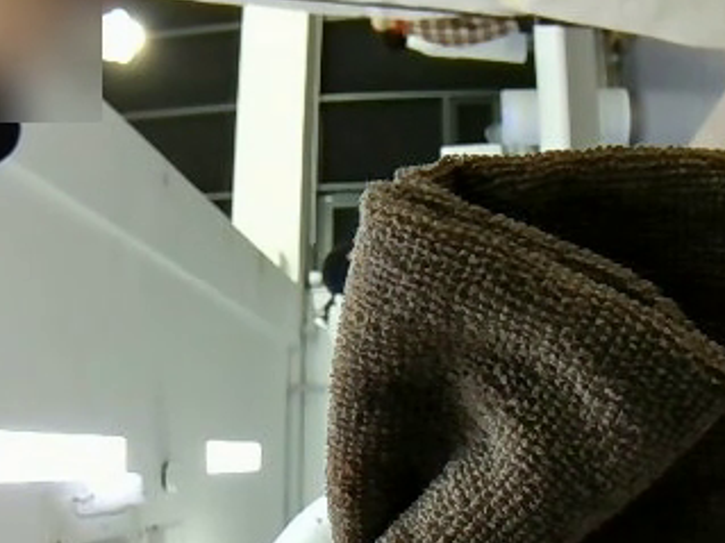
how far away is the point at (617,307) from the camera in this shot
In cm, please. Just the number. 10.2
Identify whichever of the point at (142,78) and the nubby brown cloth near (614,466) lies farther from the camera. point at (142,78)
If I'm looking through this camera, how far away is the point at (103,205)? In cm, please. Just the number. 328.9
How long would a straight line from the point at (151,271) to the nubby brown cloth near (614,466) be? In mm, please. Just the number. 3679
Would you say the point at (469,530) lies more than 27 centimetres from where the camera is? no
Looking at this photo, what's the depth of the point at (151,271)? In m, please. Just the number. 3.649
